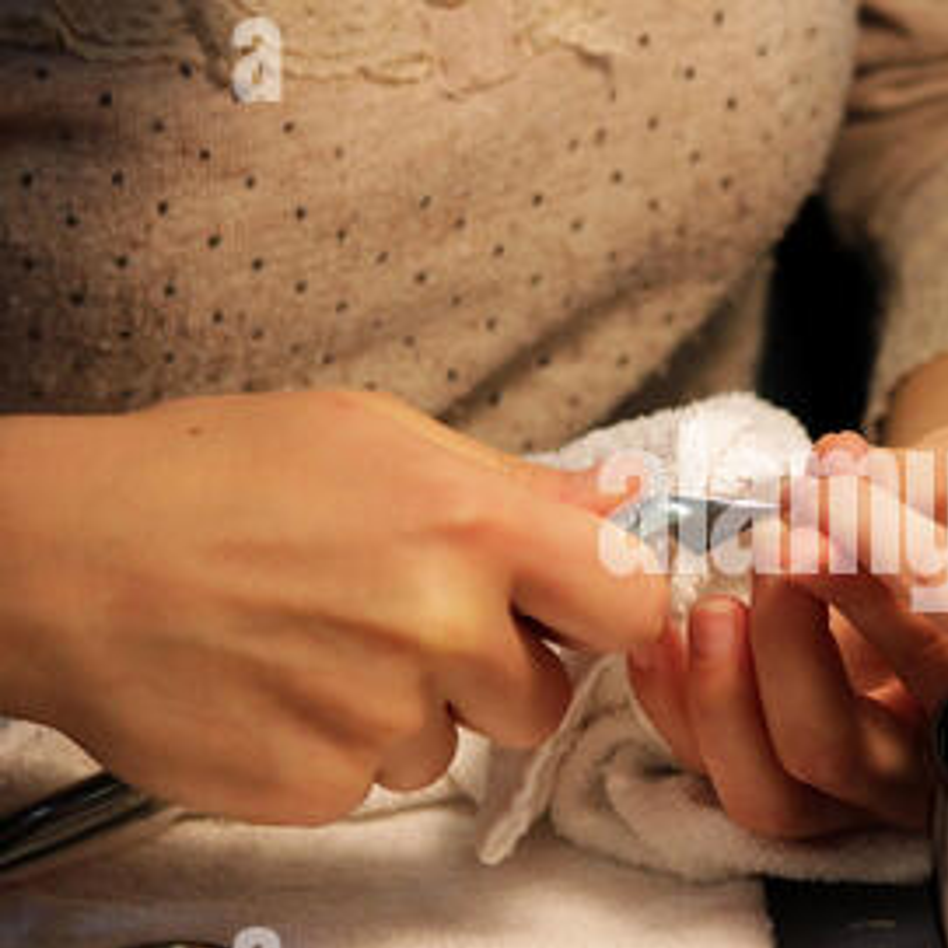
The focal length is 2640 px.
> How far is the folded towel at (610, 722) from where the picture was taken? Use millimeters. Answer in JSON.
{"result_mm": 574}
